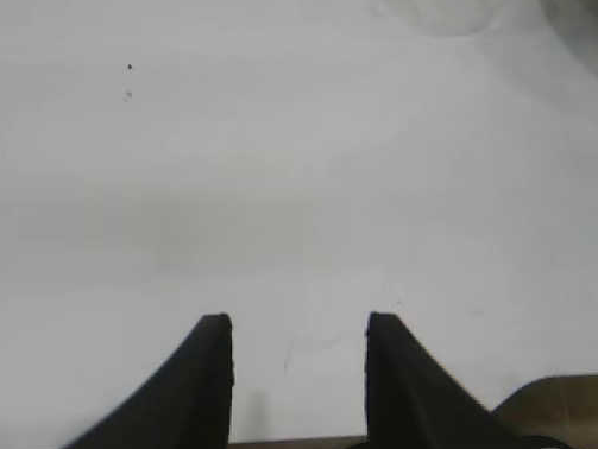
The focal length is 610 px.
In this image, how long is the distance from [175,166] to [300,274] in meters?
0.10

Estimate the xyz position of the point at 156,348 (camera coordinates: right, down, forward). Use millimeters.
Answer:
(-76, 66, 328)

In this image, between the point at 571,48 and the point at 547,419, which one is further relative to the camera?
the point at 571,48

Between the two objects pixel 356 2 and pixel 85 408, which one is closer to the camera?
pixel 85 408

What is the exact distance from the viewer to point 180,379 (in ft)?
0.30

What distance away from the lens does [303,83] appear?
15.03 inches

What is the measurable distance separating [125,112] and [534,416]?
285 mm

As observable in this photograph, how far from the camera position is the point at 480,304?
0.34 meters

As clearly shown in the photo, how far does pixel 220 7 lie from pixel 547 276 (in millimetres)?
260

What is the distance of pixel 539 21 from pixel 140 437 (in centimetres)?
40.2

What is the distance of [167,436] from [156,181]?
293 millimetres

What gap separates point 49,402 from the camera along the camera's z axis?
0.32 meters

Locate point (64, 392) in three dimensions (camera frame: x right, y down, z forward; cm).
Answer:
(-12.1, 8.7, 32.0)

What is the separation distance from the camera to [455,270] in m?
0.35

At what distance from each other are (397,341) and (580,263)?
28.2 cm

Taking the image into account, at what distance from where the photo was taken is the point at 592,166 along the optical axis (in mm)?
370

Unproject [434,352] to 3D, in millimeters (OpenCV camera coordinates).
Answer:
(73, 69, 331)

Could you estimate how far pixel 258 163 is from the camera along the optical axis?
364 millimetres

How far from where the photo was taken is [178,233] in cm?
34.8

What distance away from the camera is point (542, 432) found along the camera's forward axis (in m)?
0.32

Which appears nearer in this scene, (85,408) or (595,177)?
(85,408)
